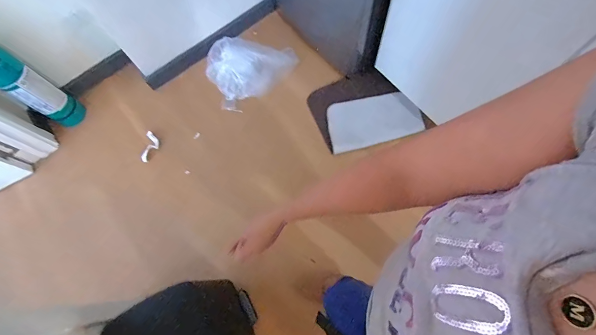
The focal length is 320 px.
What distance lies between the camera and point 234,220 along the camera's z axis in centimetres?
130.0

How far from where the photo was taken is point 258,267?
123.5 centimetres

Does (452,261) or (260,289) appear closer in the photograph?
(452,261)

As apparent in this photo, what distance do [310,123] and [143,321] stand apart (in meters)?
0.93

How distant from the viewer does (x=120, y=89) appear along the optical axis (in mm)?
1451

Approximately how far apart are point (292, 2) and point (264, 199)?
0.93 metres

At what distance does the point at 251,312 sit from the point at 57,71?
1.28 m

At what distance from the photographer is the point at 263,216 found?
1.31m

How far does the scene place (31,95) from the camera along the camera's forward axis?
1194mm

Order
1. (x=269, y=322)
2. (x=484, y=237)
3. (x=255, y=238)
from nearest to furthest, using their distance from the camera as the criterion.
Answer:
1. (x=484, y=237)
2. (x=269, y=322)
3. (x=255, y=238)

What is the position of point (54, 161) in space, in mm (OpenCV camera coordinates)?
(-1065, -28, 1388)

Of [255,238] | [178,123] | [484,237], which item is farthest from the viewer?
[178,123]

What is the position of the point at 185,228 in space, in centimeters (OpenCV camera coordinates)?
(-45.6, 24.6, 128.7)

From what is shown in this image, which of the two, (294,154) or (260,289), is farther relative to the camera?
(294,154)

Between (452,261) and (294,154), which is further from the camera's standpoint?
(294,154)

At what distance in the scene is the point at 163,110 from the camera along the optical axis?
142.0 cm

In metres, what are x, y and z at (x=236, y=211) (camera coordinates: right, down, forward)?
(-0.255, 0.183, 1.310)

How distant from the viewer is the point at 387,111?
1.33 metres

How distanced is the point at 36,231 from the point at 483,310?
154.6 cm

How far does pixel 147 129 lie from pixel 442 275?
1425 mm

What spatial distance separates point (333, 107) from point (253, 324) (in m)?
0.92

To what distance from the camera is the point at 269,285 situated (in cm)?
120.5

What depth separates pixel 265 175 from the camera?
1.34 m
